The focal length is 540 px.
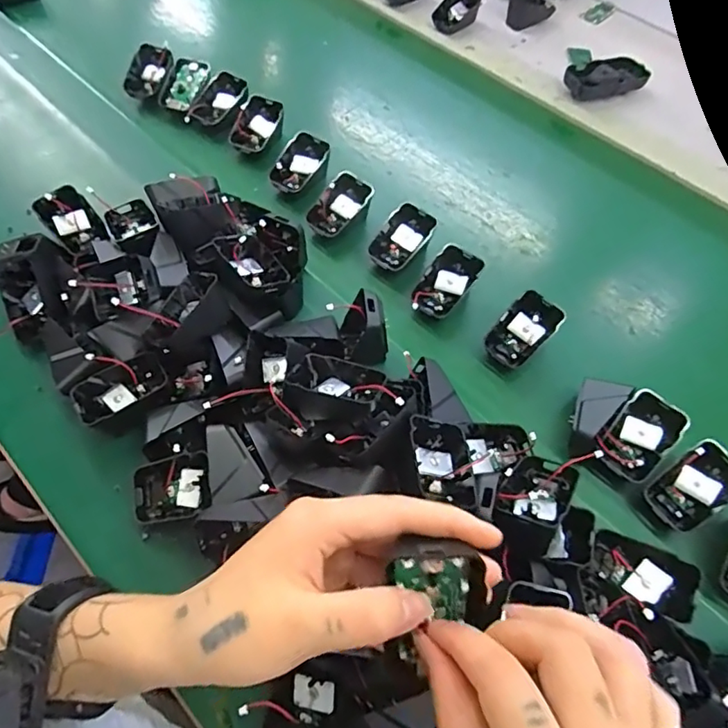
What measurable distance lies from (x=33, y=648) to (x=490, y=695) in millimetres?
211

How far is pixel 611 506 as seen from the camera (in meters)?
0.440

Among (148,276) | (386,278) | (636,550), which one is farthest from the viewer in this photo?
(386,278)

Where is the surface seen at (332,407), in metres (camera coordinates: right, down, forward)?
(-0.024, 0.033, 0.407)

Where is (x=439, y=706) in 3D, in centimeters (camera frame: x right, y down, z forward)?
(3.0, 13.6, 21.3)

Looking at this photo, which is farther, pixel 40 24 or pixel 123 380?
pixel 40 24

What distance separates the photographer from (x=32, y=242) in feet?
1.600

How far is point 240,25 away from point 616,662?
43.79 inches

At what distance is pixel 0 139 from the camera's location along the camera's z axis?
2.006 feet

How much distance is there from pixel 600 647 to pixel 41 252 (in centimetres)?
51.2

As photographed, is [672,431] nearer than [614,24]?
Yes

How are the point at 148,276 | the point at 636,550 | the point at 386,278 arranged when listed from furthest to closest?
the point at 386,278, the point at 148,276, the point at 636,550

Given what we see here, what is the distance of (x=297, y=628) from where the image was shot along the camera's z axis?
0.700ft

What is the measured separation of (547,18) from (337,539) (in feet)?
2.823

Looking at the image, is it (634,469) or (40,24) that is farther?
(40,24)

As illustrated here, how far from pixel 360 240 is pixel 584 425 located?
28.8cm

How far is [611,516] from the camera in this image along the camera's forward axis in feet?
1.438

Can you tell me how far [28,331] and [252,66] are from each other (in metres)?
0.757

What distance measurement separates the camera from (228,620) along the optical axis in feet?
0.716

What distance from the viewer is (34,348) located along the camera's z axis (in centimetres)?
46.8

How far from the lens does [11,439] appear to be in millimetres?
436

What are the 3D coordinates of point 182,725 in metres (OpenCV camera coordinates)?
(-0.127, 0.254, 0.376)

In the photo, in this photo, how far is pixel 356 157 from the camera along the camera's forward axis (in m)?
0.631
